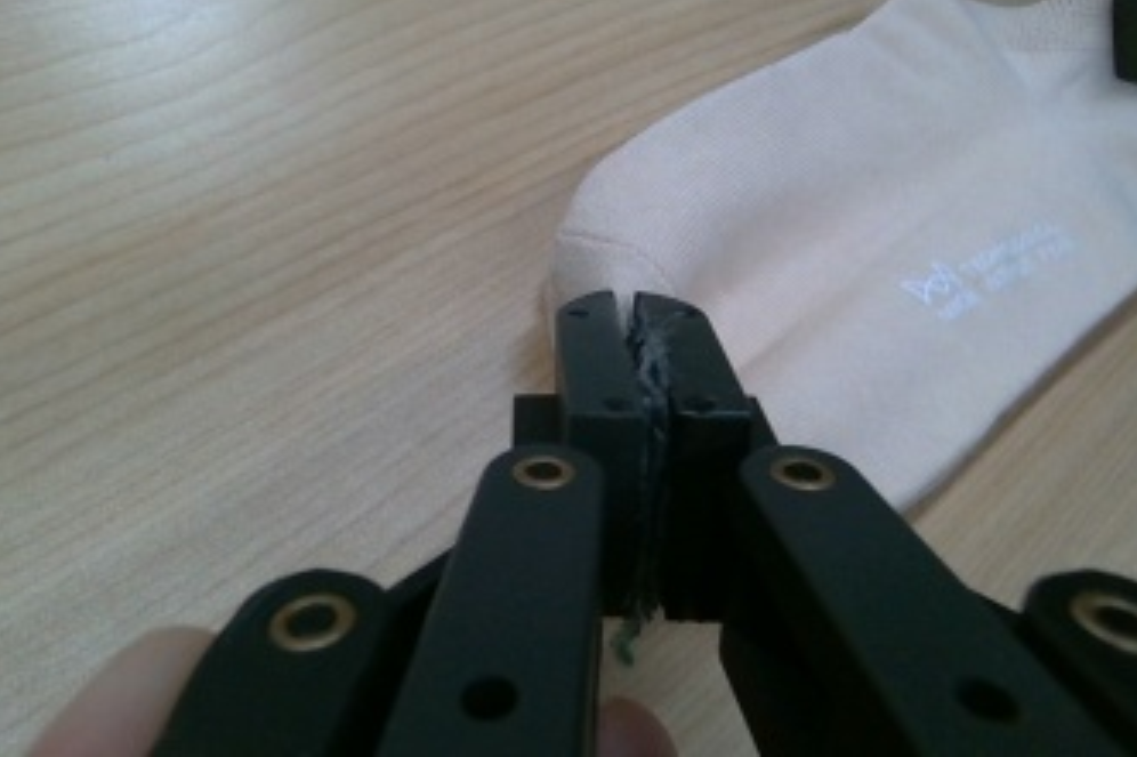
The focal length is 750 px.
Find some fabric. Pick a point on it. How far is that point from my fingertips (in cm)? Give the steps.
Where the fingertips would meet: pixel (615, 395), depth ≈ 11.4 cm
Fabric: pixel (916, 200), depth ≈ 15.0 cm
Ahead = object depth - fingertip depth = 15.0 - 11.4 = 3.6 cm
Right of the fingertips ≈ 6.4 cm
Down from the fingertips ≈ -3.7 cm
Distance = √(ahead² + right² + down²) = √(3.6² + 6.4² + (-3.7)²) = 8.2 cm
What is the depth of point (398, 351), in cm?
12.5
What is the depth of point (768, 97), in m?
0.139
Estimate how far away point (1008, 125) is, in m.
0.169
